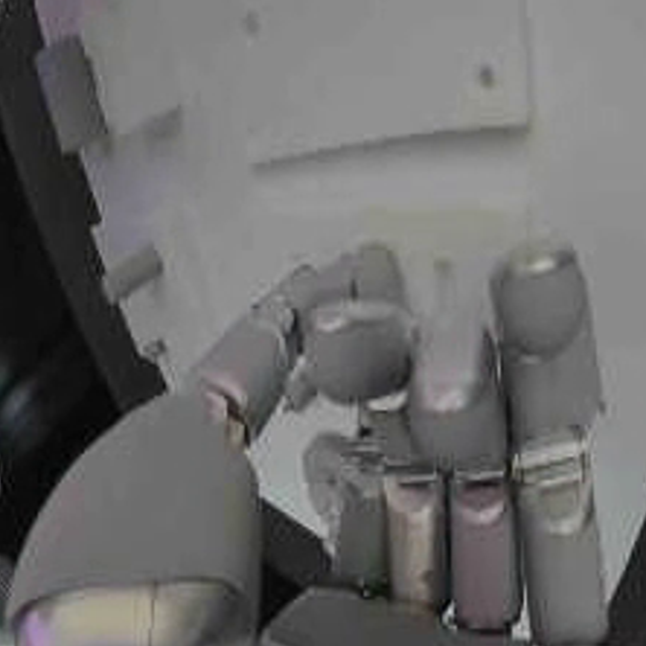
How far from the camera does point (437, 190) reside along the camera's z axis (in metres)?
0.12

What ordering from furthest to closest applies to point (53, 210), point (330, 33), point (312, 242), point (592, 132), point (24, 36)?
point (53, 210) > point (24, 36) > point (312, 242) > point (330, 33) > point (592, 132)

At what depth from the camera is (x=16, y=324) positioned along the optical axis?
41.63 inches

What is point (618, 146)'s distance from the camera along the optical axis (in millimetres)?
80

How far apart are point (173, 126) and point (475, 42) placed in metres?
0.15

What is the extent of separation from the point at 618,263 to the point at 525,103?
0.142ft

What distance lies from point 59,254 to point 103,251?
0.27 metres

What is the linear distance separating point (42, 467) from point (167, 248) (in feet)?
4.33

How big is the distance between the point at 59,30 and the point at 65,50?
0.06 metres

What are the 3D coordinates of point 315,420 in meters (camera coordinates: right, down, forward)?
(-0.004, 0.044, 0.222)

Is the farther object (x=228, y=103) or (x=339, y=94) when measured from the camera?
(x=228, y=103)

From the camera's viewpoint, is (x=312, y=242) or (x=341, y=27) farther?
(x=312, y=242)

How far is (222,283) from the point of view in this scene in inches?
8.56

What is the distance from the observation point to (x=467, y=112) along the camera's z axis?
95 millimetres

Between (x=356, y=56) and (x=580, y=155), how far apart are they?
65mm

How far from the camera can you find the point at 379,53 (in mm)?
103

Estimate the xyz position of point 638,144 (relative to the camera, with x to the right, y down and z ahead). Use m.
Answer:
(0.076, -0.037, 0.076)

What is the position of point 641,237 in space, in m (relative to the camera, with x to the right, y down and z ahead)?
(0.083, -0.020, 0.084)

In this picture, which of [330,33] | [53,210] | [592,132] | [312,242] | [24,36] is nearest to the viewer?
[592,132]

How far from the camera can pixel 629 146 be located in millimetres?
78

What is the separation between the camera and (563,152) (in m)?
0.09

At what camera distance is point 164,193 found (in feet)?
0.72

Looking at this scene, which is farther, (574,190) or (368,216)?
(368,216)
